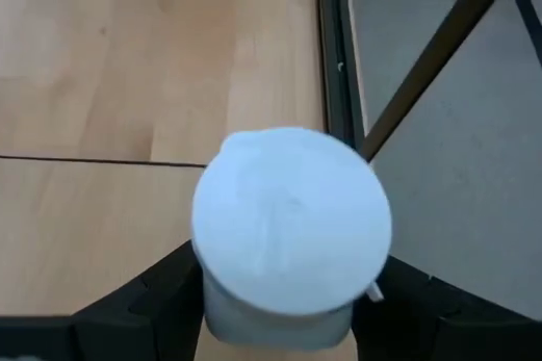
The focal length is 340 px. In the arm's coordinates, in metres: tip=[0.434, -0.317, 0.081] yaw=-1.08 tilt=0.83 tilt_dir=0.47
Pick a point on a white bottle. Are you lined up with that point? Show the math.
White bottle: at (290, 234)
Where the gripper would land if lowered straight down: (270, 247)
Offset right in the image ≈ 0.001 m
Offset up in the image ≈ -0.009 m (as if seen from straight overhead; perspective puts the point's pixel above the landing spot)
Image right, in the arm's axes = (cos(yaw), sin(yaw)) = (cos(-1.08), sin(-1.08)) = (0.471, -0.882)
Image up, in the arm's axes = (-sin(yaw), cos(yaw)) = (0.882, 0.471)
Move = offset right × image right + offset up × image up = 0.001 × (0.471, -0.882) + (-0.009) × (0.882, 0.471) = (-0.007, -0.005) m
Target = tip + move = (0.434, -0.317) + (-0.007, -0.005) = (0.427, -0.322) m
Distance to move = √((-0.007)² + (-0.005)²) = 0.009 m
Lined up (within 0.02 m)? 0.009 < 0.02, so yes
